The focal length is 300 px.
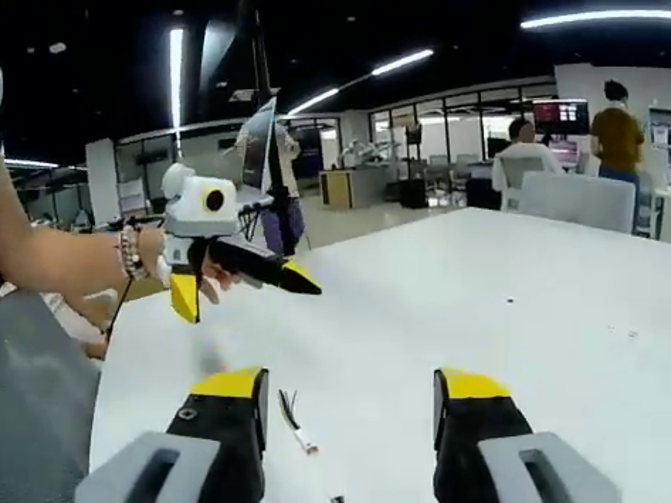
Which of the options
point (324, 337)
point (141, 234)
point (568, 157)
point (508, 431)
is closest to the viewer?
point (508, 431)

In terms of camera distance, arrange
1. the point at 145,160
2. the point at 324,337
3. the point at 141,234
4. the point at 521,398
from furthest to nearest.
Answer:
the point at 145,160 → the point at 324,337 → the point at 141,234 → the point at 521,398

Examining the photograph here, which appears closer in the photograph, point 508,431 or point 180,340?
point 508,431

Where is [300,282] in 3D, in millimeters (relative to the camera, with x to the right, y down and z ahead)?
(-34, 30, 288)

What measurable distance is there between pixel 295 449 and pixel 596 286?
20.78 inches

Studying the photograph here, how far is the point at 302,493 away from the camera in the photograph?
17.5 centimetres

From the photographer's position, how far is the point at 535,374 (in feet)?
0.824

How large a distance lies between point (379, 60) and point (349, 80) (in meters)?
0.729

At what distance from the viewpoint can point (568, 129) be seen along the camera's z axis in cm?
219.3

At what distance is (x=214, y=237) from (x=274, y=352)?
0.546ft

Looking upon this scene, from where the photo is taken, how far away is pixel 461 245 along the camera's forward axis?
26.61 inches

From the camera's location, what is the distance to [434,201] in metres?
4.698

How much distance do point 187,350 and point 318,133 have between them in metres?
5.139

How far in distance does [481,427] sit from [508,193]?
8.147 ft

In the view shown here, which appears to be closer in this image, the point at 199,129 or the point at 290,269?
the point at 290,269

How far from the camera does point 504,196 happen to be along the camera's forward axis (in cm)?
215.1

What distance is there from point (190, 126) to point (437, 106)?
15.003 feet

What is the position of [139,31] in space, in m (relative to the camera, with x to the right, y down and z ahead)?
(-1.951, -2.125, 1.858)

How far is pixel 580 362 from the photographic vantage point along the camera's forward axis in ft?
0.791

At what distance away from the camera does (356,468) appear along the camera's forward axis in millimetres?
196

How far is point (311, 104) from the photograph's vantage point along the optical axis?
4.850 metres

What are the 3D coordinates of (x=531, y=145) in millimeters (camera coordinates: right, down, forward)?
(1436, -774, 1763)

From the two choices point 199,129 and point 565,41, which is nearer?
point 565,41
